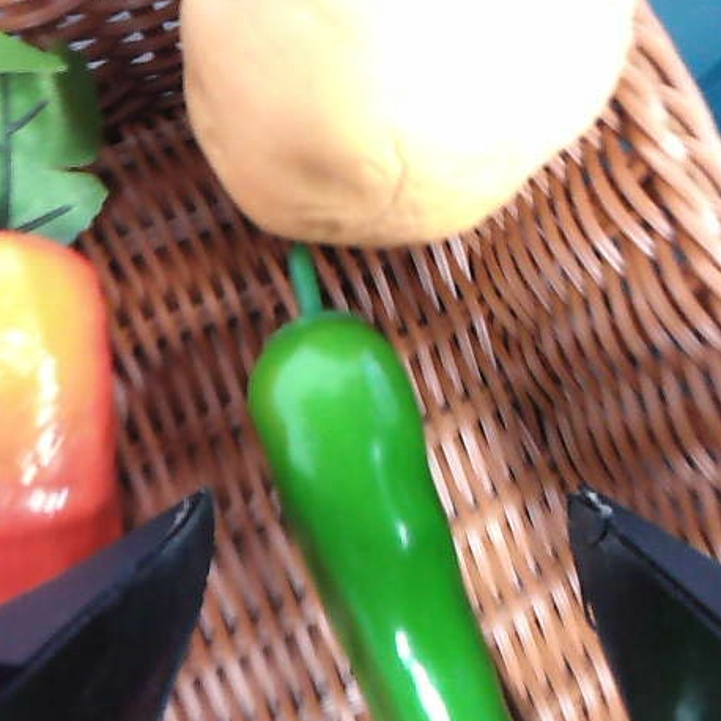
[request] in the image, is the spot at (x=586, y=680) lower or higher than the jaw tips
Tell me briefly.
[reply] The spot at (x=586, y=680) is lower in the image.
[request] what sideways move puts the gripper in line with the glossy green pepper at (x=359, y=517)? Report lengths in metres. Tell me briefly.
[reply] Looks like 0.006m left.
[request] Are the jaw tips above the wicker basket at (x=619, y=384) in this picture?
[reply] No.
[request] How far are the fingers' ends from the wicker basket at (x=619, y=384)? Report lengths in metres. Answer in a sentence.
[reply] That's about 0.054m.
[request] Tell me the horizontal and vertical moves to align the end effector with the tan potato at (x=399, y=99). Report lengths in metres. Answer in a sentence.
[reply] Go 0.001m right and 0.072m up.
